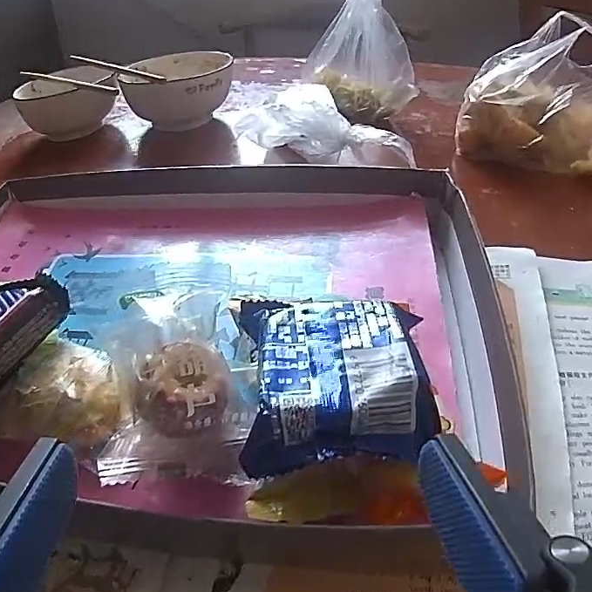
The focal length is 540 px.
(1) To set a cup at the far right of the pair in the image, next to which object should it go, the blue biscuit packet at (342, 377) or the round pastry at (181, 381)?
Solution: the blue biscuit packet
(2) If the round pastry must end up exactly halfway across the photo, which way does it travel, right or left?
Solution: right
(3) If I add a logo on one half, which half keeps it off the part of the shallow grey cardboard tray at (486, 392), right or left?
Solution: left
